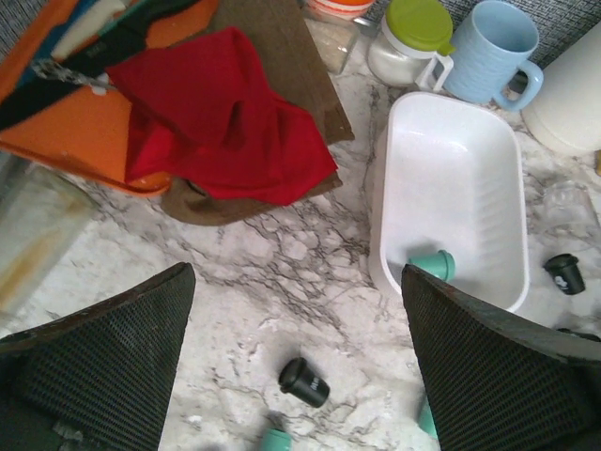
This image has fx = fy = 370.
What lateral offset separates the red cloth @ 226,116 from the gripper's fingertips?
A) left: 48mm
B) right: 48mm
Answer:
A
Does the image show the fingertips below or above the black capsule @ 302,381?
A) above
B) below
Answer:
A
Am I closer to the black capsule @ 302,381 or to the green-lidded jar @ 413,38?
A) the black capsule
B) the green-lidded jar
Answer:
A
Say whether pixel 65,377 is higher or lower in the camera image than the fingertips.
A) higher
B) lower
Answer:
B
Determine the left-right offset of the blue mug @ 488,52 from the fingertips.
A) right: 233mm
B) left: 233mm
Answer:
A
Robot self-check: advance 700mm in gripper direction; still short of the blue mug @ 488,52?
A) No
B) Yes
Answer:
A
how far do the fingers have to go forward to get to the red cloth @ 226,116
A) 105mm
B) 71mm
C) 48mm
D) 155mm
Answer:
D
